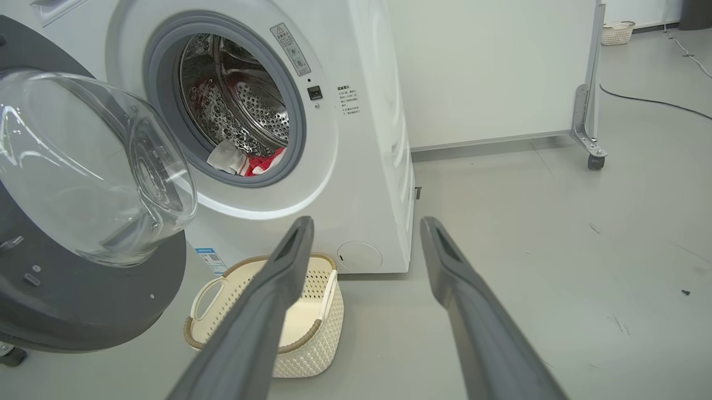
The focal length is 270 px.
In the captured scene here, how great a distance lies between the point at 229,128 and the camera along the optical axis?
1.944ft

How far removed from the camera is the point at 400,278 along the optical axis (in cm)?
63.9

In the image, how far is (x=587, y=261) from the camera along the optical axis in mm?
565

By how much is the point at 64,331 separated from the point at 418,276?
57.6 cm

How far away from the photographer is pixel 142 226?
331 mm

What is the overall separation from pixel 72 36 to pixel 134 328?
513 mm

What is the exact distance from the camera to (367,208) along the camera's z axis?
0.53m

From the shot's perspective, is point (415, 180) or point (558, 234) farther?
point (415, 180)

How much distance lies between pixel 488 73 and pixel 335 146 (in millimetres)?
654

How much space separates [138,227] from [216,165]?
0.28 metres

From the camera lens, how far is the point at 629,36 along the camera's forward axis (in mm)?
1773

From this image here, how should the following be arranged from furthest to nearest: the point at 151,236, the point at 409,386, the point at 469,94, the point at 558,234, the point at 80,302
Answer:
the point at 469,94, the point at 558,234, the point at 409,386, the point at 151,236, the point at 80,302

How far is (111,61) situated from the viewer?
473 mm

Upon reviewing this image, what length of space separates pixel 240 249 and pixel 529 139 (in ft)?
3.53

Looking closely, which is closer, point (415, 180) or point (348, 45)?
point (348, 45)

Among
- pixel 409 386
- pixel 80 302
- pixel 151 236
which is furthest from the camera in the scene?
pixel 409 386

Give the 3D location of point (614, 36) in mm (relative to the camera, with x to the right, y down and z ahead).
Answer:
(1820, -1120, 1817)

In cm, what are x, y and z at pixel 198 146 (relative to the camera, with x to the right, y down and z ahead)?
(-32.7, -10.8, 57.9)

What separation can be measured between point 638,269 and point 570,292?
0.495 feet

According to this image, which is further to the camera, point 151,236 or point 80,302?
point 151,236

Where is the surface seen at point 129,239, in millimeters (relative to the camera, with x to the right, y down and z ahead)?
(-264, 50, 319)

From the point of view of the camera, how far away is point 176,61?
497mm

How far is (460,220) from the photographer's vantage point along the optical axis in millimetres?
767
